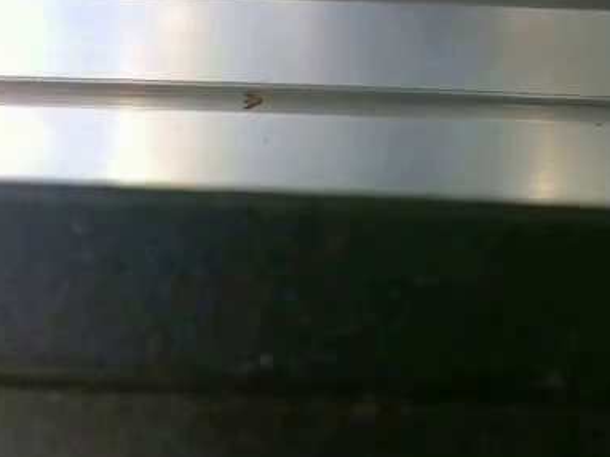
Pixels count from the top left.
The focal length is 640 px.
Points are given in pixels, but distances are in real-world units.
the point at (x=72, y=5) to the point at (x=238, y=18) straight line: 5.6 centimetres
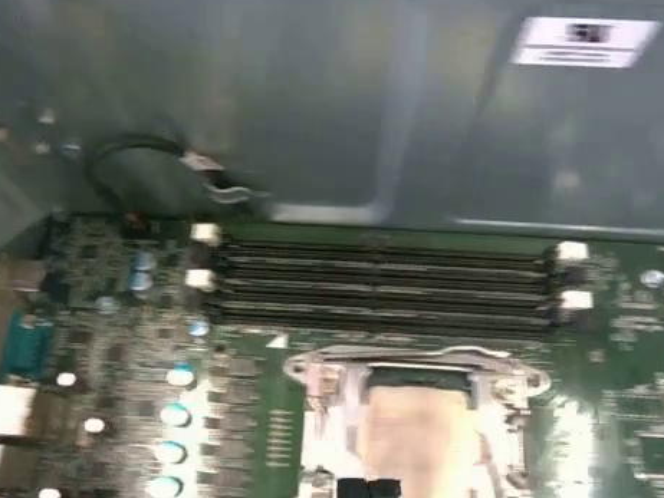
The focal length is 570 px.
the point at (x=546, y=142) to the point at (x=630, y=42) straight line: 4.5 centimetres
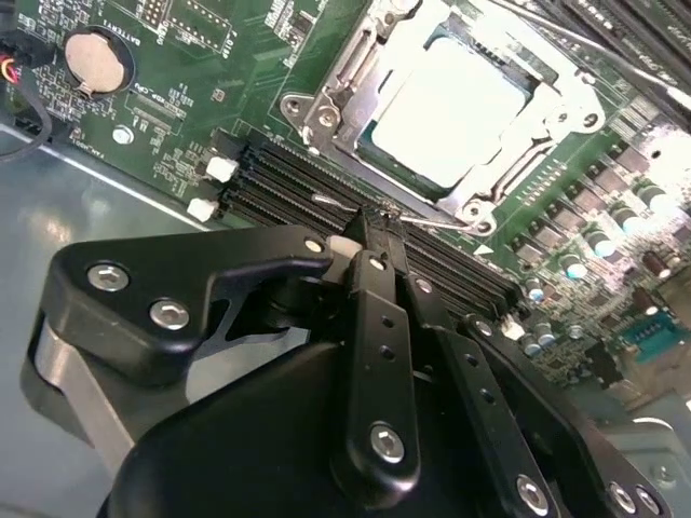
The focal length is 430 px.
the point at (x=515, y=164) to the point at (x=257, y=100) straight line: 10.0 centimetres
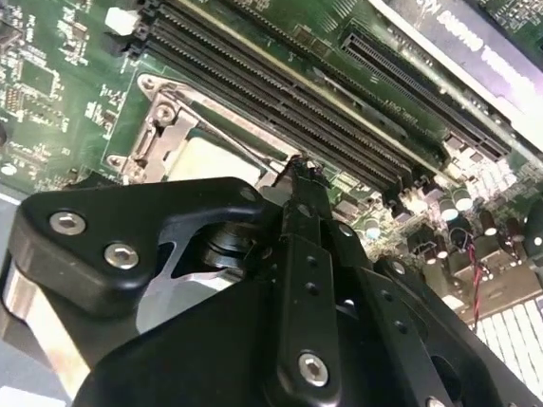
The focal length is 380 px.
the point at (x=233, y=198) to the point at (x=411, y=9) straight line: 6.2 centimetres
